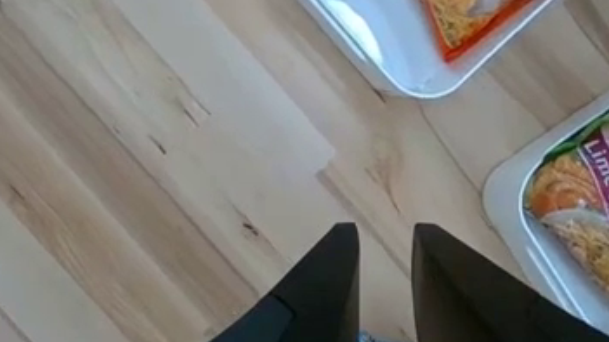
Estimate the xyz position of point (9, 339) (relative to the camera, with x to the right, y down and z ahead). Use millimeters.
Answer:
(-180, 103, 355)

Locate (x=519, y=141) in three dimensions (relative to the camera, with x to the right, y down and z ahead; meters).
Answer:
(0.144, -0.020, 0.366)

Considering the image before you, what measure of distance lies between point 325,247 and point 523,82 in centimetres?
31.5

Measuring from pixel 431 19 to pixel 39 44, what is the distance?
24.6cm

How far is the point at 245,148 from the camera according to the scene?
0.360m

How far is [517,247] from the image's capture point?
13.38 inches

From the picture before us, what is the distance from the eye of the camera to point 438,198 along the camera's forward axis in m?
0.364

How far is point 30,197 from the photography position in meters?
0.356

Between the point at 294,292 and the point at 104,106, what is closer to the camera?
the point at 294,292

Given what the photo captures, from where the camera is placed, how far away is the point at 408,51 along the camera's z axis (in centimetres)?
35.7

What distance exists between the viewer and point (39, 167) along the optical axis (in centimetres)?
35.6

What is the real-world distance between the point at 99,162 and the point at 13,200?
0.057 m

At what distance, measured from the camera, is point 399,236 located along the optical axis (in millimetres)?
363

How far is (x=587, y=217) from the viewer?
313mm

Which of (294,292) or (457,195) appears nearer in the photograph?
(294,292)

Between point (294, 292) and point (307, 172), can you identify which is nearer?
point (294, 292)

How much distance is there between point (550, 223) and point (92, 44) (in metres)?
0.302

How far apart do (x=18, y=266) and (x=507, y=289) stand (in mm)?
349

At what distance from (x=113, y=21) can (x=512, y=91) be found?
26.2 cm

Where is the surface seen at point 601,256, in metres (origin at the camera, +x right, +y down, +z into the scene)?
(0.176, 0.050, 0.323)

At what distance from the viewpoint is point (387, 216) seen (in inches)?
14.29
